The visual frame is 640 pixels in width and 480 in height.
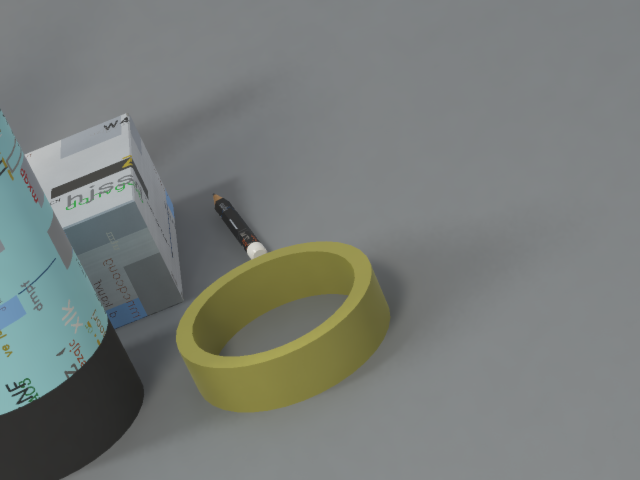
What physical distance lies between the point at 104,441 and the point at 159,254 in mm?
111

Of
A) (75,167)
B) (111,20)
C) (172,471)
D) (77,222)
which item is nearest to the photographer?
(172,471)

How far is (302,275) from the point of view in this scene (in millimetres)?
774

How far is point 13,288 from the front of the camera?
690mm

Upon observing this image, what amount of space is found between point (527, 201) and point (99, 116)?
1.232 feet

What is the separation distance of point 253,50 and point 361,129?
179 millimetres

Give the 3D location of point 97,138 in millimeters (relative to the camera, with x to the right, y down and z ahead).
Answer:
(-114, -52, 872)

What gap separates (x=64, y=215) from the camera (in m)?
0.805

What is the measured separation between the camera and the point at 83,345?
718 mm

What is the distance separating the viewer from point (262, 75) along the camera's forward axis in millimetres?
1025

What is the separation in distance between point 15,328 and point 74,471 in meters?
0.073

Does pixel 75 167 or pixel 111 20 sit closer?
pixel 75 167

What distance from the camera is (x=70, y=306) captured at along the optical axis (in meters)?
0.712

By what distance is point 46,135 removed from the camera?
1073 millimetres

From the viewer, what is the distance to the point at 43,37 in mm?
1241

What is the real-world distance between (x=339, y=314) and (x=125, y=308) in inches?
5.85

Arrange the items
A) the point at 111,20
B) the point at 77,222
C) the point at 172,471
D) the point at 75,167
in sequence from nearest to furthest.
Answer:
1. the point at 172,471
2. the point at 77,222
3. the point at 75,167
4. the point at 111,20

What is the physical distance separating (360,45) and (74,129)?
7.57 inches

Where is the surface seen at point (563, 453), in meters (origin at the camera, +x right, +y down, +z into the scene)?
(0.089, 0.078, 0.616)

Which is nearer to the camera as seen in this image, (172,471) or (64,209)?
(172,471)

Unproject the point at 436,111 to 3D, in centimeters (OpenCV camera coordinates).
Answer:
(6.2, -6.8, 89.5)

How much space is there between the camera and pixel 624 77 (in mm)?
849
